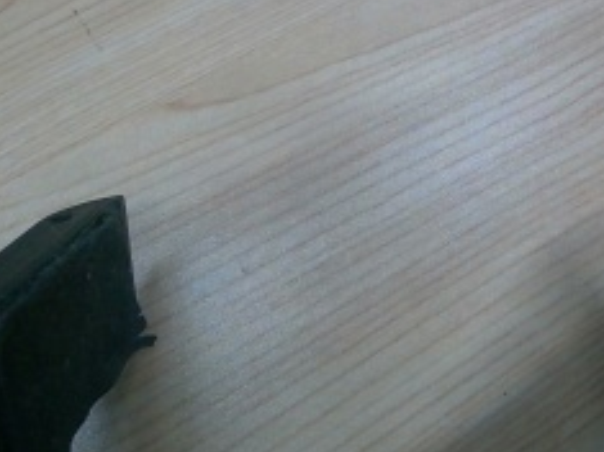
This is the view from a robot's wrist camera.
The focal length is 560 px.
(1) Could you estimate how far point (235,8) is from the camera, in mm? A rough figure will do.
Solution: 144 millimetres
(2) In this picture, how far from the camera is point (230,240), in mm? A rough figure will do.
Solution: 119 millimetres
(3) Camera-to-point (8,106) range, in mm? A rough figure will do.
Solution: 133 millimetres
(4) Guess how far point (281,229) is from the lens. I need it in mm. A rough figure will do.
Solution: 119 millimetres
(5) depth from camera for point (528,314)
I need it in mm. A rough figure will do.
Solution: 110 millimetres
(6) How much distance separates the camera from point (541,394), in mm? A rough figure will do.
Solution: 104 millimetres
